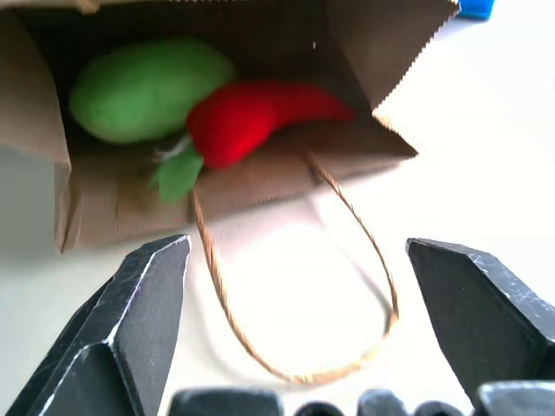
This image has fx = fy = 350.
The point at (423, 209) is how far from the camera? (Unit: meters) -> 0.202 m.
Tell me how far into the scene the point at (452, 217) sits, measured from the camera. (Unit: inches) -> 7.8 in.
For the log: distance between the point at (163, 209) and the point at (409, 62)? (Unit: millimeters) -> 155 mm.
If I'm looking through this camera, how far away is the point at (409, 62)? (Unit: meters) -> 0.179 m.
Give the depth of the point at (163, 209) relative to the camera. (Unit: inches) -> 7.6 in.
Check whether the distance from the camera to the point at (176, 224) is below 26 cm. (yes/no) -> Yes.
